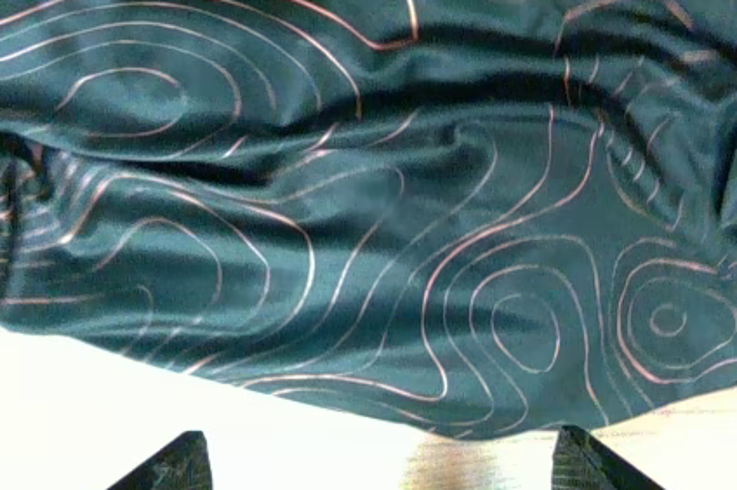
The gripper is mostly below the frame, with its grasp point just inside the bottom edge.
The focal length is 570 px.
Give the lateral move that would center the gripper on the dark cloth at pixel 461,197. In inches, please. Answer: Right 1.5 inches.
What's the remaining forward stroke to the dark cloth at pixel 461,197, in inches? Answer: About 7.2 inches.
